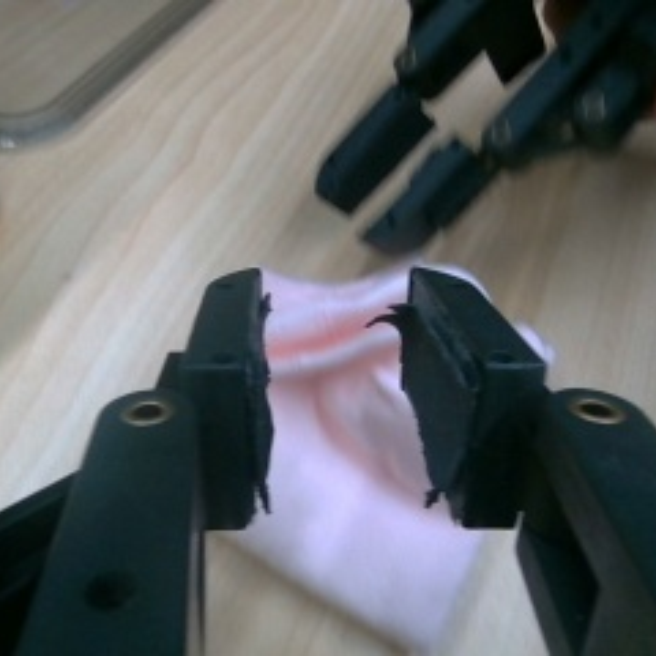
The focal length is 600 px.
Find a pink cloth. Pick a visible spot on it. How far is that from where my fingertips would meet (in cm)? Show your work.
Where the fingertips would meet: pixel (345, 338), depth ≈ 11.2 cm
Pink cloth: pixel (356, 452), depth ≈ 17.0 cm
Ahead = object depth − fingertip depth = 17.0 − 11.2 = 5.8 cm
Right of the fingertips ≈ 0.8 cm
Down from the fingertips ≈ 3.3 cm
Distance = √(ahead² + right² + down²) = √(5.8² + 0.8² + 3.3²) = 6.7 cm
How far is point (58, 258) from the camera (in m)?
0.210
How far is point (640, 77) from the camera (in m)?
0.143
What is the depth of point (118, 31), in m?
0.289
